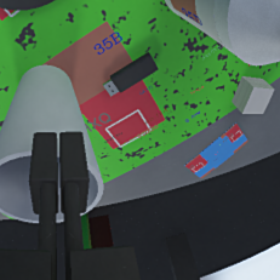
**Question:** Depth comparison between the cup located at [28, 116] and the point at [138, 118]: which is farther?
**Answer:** the point at [138, 118]

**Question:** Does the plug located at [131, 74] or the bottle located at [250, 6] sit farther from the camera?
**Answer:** the plug

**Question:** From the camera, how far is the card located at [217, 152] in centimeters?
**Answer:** roughly 34.6 cm

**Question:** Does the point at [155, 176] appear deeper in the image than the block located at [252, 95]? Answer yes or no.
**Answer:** yes

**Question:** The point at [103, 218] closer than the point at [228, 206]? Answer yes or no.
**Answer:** yes

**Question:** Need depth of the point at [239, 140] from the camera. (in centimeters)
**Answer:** roughly 34.4 cm

